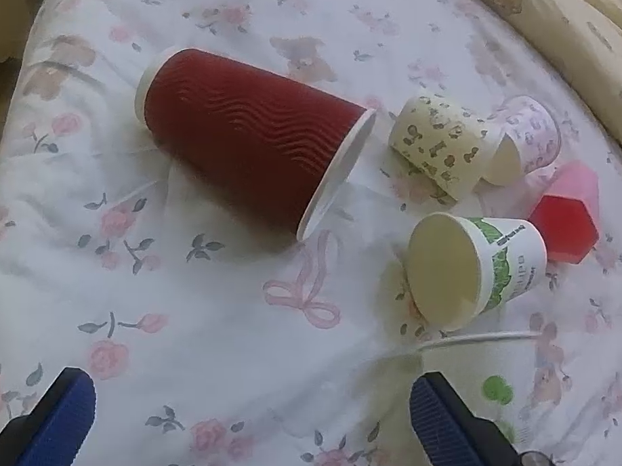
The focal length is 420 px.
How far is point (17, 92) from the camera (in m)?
0.263
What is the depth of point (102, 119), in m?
0.247
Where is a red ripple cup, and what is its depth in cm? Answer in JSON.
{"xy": [277, 142], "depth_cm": 19.8}
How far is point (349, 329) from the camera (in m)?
0.237
